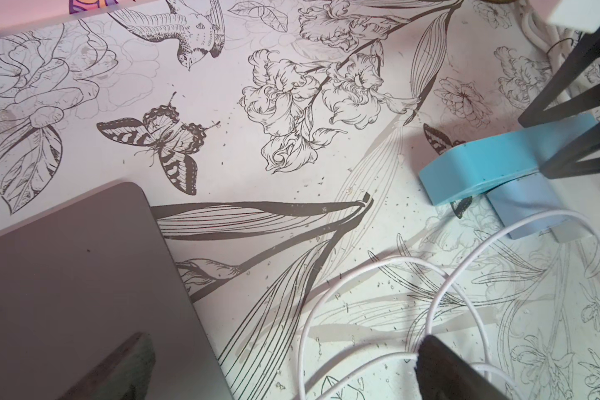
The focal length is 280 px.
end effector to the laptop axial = 1.9 inches.
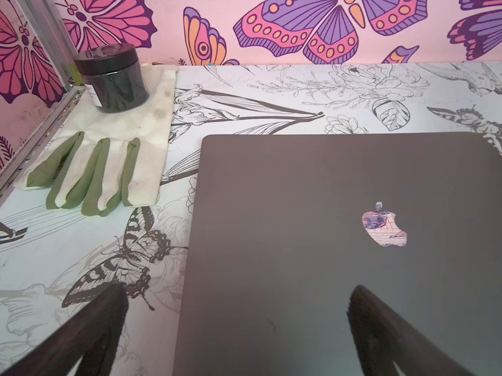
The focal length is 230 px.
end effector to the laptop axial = 3.5 inches.
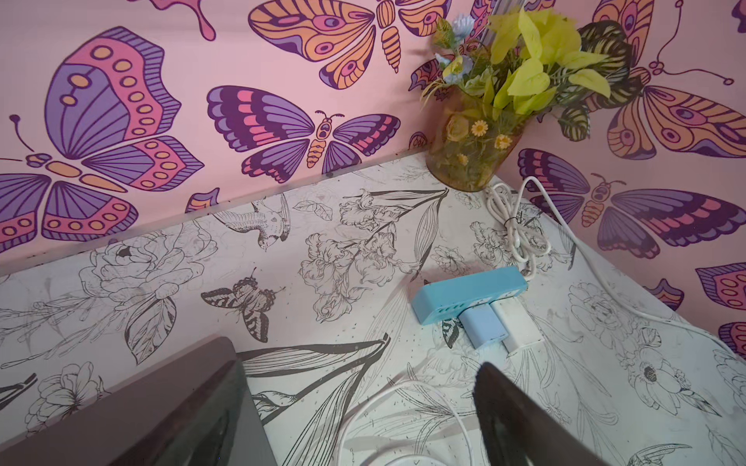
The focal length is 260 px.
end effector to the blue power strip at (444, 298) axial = 7.2 inches.
